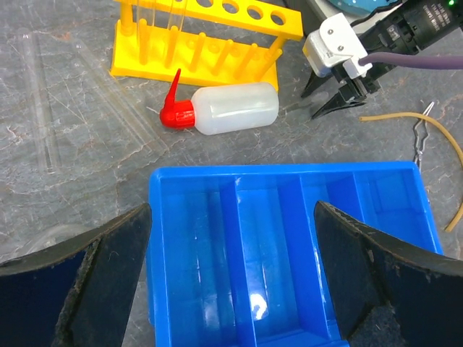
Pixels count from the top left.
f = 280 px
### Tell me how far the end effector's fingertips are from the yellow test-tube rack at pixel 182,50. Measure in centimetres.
I estimate 31.6 centimetres.

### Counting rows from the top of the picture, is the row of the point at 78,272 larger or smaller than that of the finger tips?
The row number is larger for the point at 78,272.

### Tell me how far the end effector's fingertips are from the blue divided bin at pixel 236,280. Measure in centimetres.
I estimate 18.8 centimetres.

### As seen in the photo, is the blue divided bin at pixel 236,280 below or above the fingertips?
The blue divided bin at pixel 236,280 appears below the fingertips in the photo.

